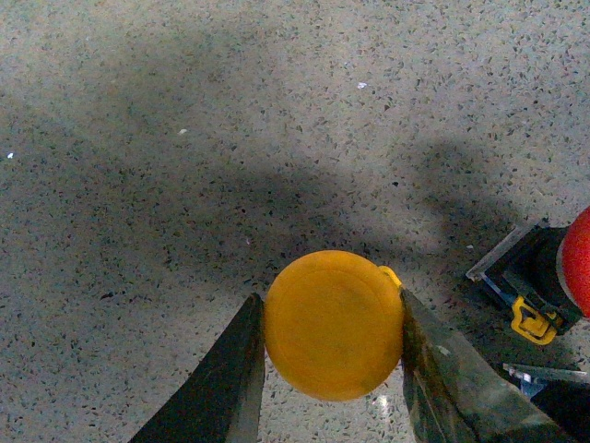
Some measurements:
Seen from in front of a backlit sign showing this photo, does the red cap at column 576, row 242 appear to the left or right of the yellow button at column 333, row 306?
Right.

If the yellow button at column 333, row 306 were knocked directly away from the red cap at column 576, row 242, would it slide toward the left or right edge of the picture?
Left.

